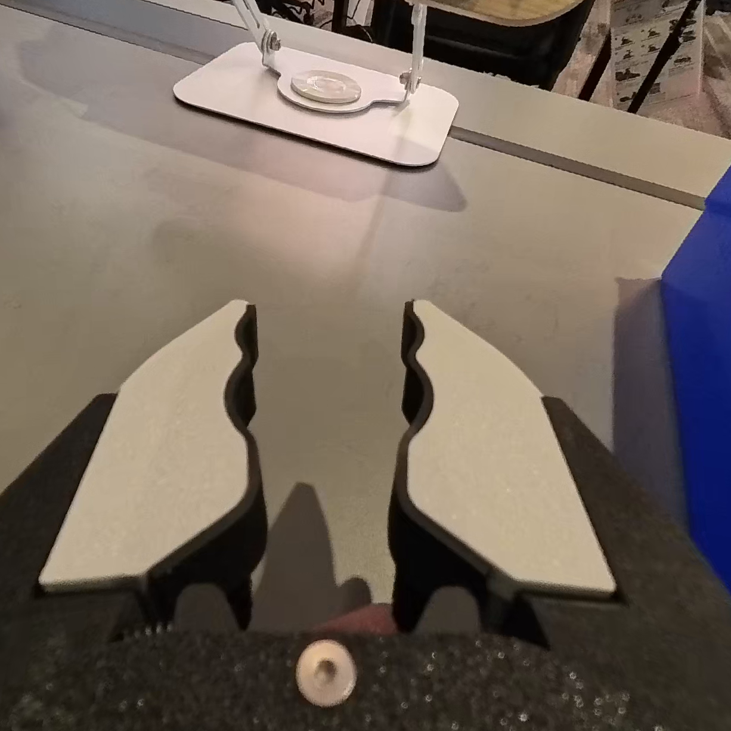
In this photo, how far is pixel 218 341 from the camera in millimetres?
105

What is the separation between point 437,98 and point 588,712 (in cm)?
49.4

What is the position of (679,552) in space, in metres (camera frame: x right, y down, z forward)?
(0.042, 0.025, 0.070)

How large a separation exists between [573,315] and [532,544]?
0.792 ft

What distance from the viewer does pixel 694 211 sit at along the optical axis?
39.1 centimetres

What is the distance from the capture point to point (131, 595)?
6.0 centimetres

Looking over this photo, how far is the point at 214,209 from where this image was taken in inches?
11.35

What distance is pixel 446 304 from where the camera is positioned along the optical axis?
0.889 ft

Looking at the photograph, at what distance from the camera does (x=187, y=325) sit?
0.228 m

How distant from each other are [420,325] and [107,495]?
2.92 inches

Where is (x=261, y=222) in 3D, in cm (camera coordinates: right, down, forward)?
(-6.6, -9.0, 28.9)

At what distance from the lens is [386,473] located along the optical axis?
19.9cm

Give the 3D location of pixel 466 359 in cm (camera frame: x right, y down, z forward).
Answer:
(2.1, -0.2, 10.5)

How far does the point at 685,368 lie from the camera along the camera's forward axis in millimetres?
252

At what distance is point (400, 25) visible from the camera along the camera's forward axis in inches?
47.67
